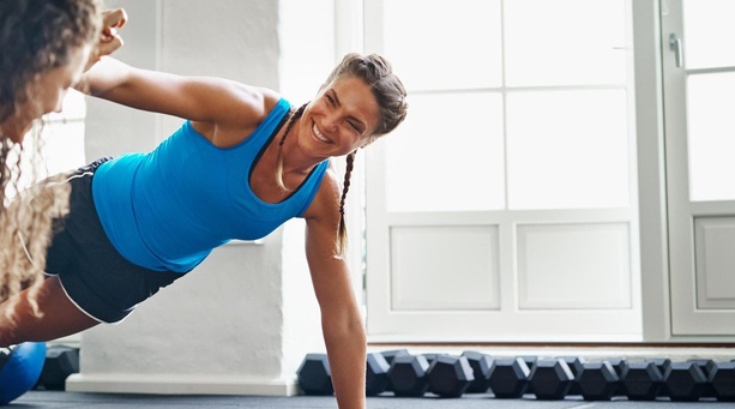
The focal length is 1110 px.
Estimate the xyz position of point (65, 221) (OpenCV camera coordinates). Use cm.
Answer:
(-68, 4, 249)

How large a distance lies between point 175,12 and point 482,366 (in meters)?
1.81

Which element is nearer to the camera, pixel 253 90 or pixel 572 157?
pixel 253 90

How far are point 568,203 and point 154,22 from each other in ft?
6.05

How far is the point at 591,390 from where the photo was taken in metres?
3.91

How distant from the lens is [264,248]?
4279mm

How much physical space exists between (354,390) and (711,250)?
236 cm

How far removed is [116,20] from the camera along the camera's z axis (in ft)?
6.04

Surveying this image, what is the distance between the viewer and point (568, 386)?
3.98 meters

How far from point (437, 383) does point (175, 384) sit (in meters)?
1.01

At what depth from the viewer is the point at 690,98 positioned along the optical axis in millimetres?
4509

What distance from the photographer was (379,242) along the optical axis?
474 centimetres

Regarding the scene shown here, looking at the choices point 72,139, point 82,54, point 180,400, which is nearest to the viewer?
point 82,54

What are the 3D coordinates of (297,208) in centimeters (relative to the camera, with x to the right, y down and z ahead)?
(-16, 1, 250)

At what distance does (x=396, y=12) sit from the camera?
16.0ft

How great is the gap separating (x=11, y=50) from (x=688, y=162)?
3415 millimetres

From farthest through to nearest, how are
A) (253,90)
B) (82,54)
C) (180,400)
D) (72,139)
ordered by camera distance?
(72,139) > (180,400) > (253,90) > (82,54)

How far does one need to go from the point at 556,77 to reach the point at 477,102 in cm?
34

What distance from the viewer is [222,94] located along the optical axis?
7.54 feet

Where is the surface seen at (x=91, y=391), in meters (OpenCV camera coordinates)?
(-1.09, 0.74, 4.37)

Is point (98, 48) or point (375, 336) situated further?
point (375, 336)

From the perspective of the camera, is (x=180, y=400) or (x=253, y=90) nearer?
(x=253, y=90)

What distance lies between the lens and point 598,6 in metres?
4.66
